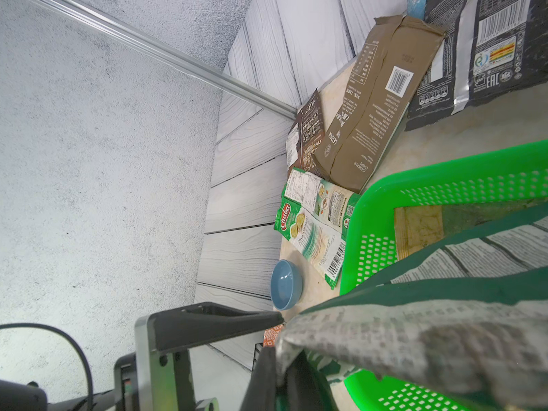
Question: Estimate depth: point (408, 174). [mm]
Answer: 261

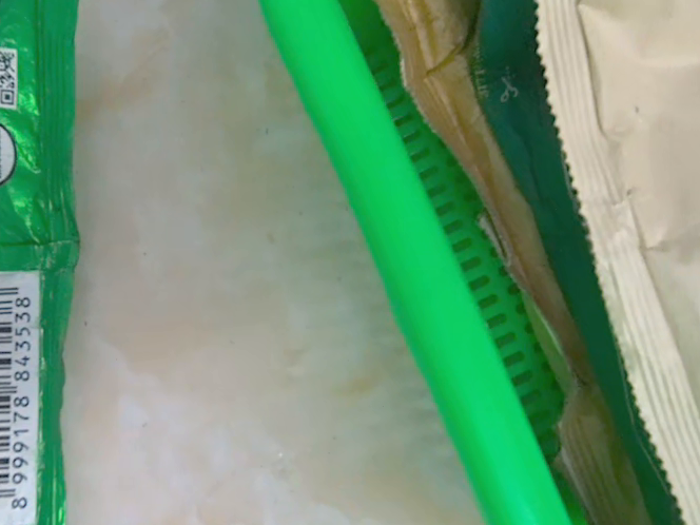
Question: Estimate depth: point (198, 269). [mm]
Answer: 237

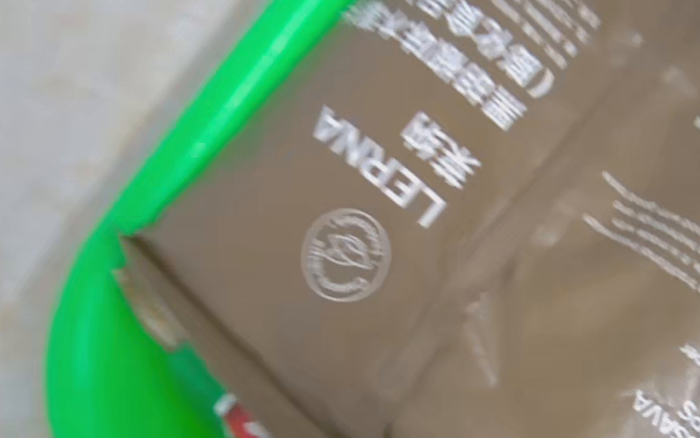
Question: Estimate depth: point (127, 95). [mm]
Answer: 327

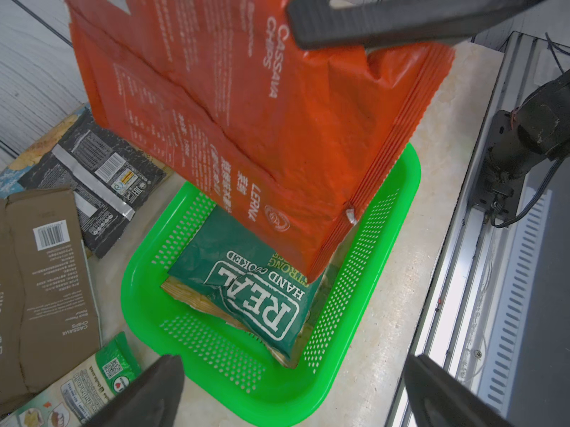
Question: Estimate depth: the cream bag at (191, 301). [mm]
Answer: 313

